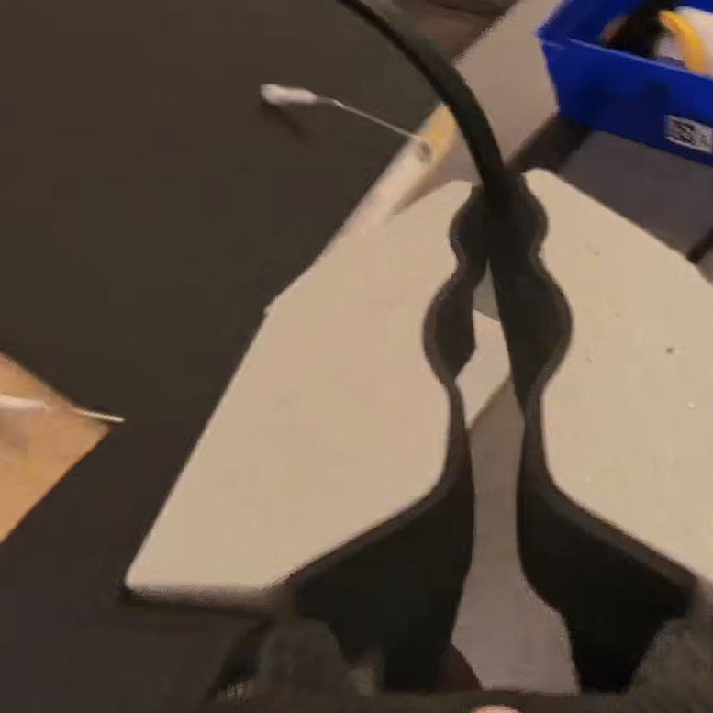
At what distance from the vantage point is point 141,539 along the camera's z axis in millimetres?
75

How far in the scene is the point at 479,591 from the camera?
1.508 ft

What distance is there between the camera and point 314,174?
0.410 metres

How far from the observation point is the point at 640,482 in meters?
0.071

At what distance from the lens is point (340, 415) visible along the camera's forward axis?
83mm

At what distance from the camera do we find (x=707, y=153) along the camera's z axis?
1.860 ft

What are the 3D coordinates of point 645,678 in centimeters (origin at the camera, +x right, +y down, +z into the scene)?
(2.2, 2.4, 5.7)

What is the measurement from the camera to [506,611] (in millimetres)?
449

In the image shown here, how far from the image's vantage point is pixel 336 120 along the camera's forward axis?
0.422m

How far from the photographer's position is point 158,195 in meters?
0.381
